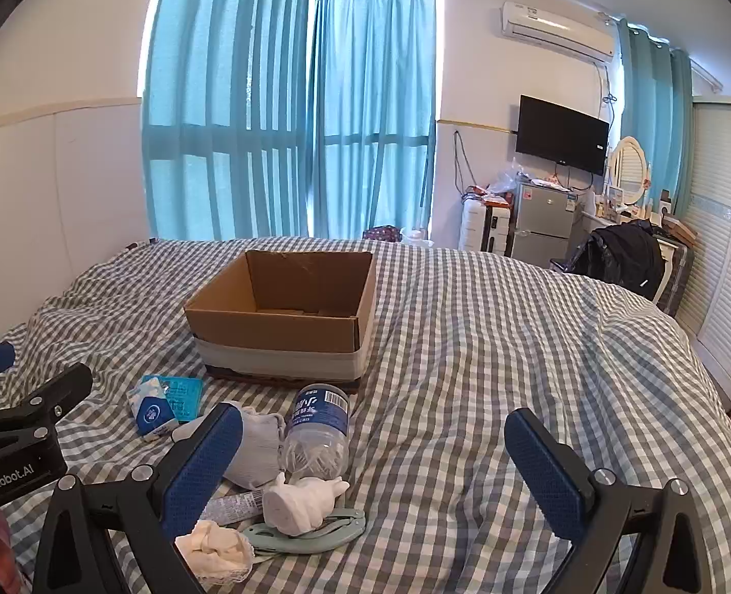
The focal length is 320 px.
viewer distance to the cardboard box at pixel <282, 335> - 33.6 cm
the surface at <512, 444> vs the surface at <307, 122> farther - the surface at <307, 122>
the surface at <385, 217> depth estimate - 248.0 cm
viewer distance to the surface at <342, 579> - 16.8 cm
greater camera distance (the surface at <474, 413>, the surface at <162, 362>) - the surface at <162, 362>
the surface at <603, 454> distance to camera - 20.4 cm
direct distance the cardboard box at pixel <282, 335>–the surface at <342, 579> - 25.0 cm
